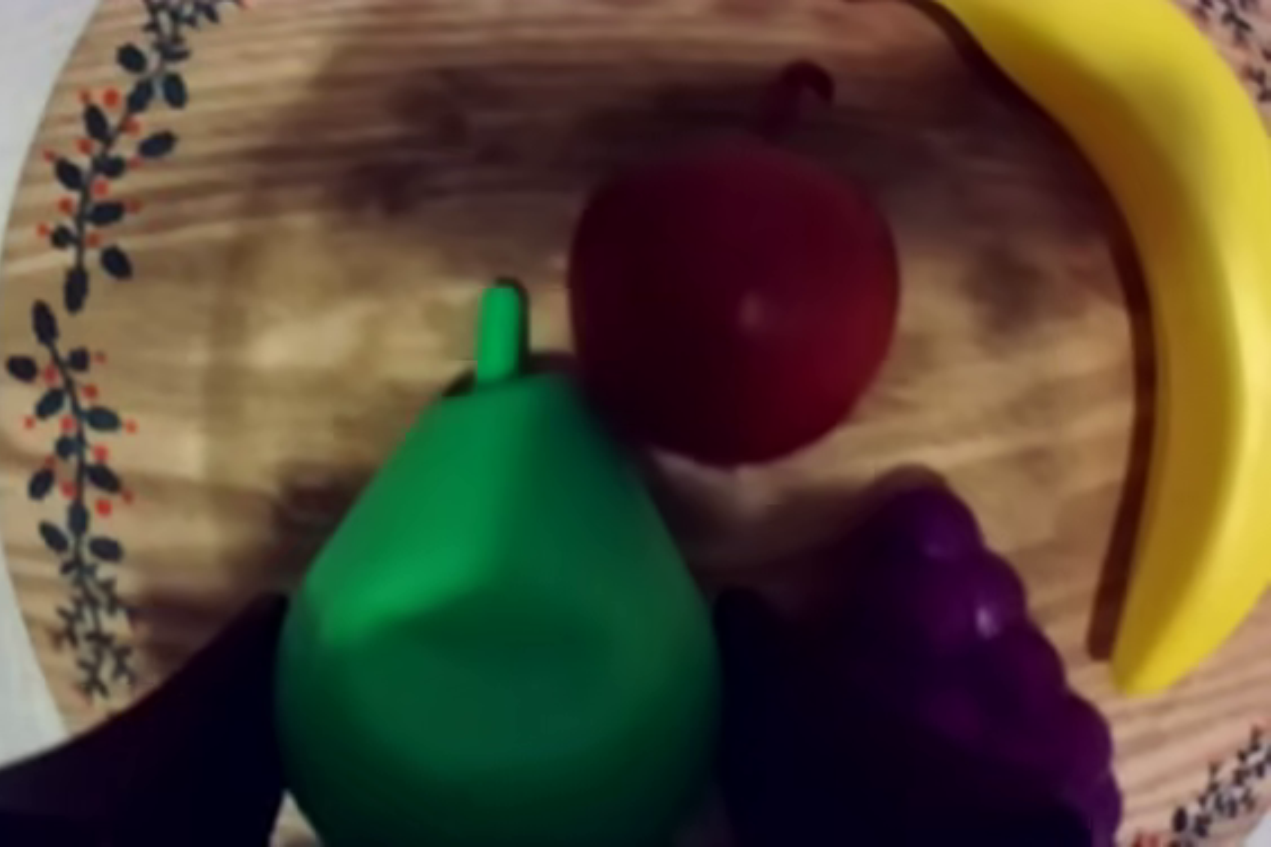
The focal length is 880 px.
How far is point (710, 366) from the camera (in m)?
0.109
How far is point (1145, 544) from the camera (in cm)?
12.9
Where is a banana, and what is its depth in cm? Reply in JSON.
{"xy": [1175, 341], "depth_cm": 12.3}
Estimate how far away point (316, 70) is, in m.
0.138
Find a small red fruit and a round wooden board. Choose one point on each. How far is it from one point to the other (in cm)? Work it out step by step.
Small red fruit: pixel (729, 296), depth ≈ 10.5 cm
Round wooden board: pixel (208, 296), depth ≈ 14.3 cm
Difference across the image ≈ 8.1 cm
Depth difference = 14.3 - 10.5 = 3.8 cm
Total distance = sqrt(difference across the image^2 + depth difference^2) = sqrt(8.1^2 + 3.8^2) = 8.9 cm
